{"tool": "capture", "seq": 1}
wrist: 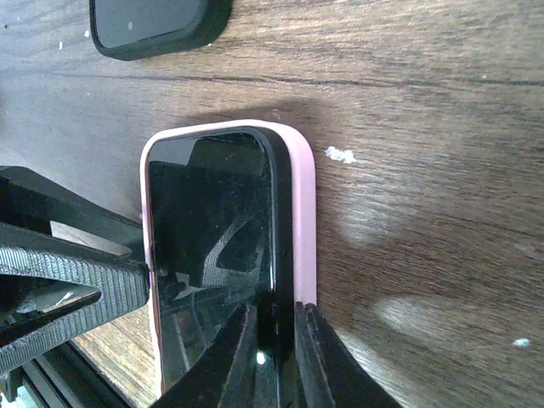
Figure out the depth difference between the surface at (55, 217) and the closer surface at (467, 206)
6.4 centimetres
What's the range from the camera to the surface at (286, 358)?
9.0 centimetres
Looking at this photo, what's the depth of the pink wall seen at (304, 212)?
9.2 centimetres
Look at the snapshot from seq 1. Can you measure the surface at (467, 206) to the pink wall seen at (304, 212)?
4.0 centimetres
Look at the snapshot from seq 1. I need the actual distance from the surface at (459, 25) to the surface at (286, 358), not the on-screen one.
9.2 centimetres
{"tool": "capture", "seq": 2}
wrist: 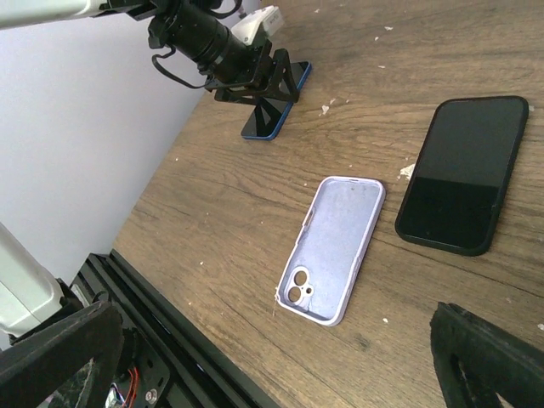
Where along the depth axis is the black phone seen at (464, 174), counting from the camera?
28.4 centimetres
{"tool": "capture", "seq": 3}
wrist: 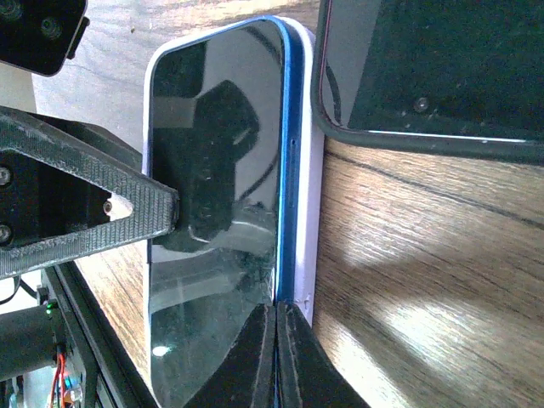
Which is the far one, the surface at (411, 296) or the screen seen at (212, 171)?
The screen seen at (212, 171)
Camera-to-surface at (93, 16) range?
25.1 centimetres
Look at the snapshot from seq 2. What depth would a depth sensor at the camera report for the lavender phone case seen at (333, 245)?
33.9 centimetres
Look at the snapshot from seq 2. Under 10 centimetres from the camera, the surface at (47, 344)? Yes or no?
Yes
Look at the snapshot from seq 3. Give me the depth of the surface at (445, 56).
6.5 centimetres
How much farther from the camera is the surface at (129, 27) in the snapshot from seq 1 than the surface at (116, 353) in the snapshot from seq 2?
3.5 centimetres
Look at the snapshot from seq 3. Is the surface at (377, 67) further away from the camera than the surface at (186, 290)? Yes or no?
No
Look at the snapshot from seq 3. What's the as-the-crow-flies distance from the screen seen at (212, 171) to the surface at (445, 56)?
7.5 centimetres
